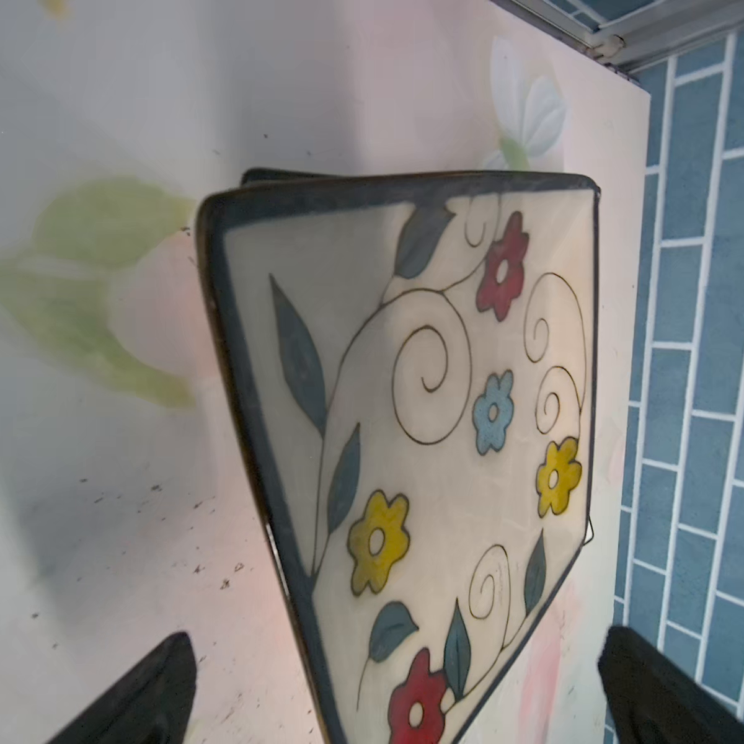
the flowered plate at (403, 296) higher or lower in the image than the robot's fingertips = Higher.
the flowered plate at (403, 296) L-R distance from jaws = Right by 0.003 metres.
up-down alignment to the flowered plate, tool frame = Up by 0.057 metres.
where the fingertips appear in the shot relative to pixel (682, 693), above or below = Above.
